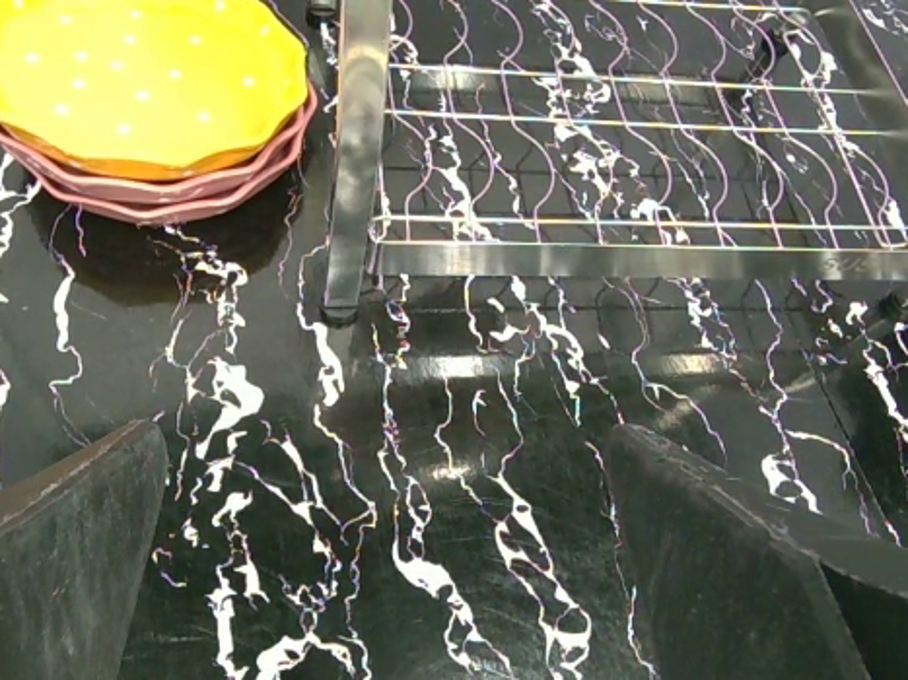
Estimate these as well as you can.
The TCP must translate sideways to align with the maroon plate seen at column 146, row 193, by 14.1 cm to the left.
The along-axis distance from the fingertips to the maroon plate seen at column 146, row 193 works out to 25.2 cm.
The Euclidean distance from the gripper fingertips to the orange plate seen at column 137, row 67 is 39.5 cm.
